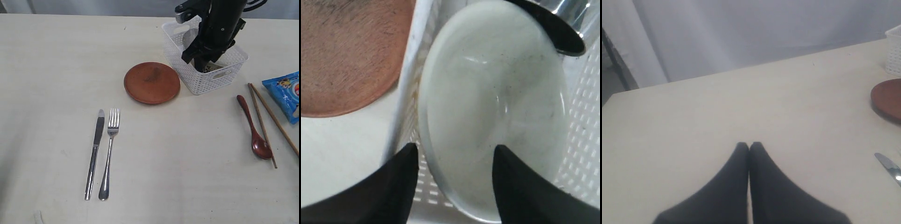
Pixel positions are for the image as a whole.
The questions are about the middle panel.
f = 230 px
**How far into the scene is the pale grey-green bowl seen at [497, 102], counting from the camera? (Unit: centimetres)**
It's roughly 19.6 cm from the lens.

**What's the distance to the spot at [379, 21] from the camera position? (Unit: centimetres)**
About 17.6 cm from the camera.

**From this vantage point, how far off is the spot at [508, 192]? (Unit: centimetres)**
Estimated at 9.3 cm.

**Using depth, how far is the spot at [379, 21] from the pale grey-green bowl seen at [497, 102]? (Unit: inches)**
Approximately 4.5 in.

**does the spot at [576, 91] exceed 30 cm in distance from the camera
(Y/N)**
N.

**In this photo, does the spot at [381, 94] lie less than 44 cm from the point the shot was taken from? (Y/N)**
Y.

